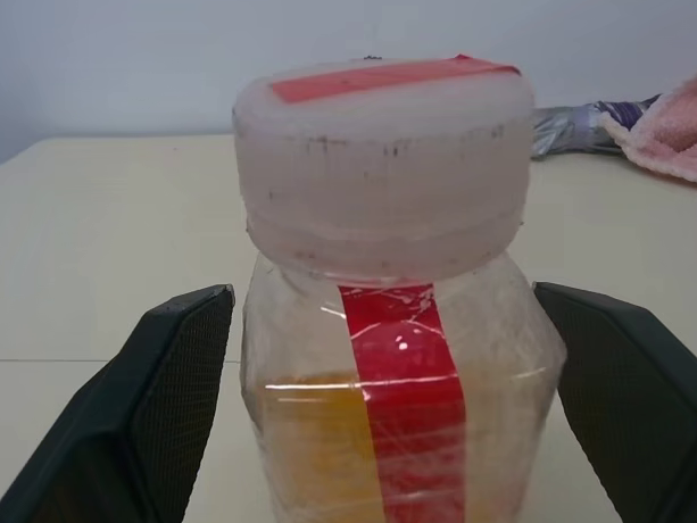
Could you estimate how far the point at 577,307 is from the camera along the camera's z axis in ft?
0.27

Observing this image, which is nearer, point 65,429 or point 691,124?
point 65,429

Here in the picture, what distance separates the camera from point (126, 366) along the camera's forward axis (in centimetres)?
6.3

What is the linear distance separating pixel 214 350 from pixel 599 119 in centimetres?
47.1

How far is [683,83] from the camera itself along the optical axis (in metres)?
0.42

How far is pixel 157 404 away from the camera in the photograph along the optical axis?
0.06 metres

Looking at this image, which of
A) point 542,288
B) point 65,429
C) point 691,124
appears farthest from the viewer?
point 691,124

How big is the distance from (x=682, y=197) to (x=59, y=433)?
1.495 feet

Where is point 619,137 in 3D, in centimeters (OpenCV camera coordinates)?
(25.6, -11.8, 42.3)

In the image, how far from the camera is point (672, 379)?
6.0 centimetres

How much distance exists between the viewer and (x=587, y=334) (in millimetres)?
78

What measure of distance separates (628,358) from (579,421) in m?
0.02

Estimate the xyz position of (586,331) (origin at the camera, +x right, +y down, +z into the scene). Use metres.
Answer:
(0.041, 0.012, 0.078)

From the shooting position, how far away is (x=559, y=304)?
0.09 metres

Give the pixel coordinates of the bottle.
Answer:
[388, 326]

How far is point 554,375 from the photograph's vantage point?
8.2cm

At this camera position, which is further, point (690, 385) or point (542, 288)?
point (542, 288)

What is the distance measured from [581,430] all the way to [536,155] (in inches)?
16.35
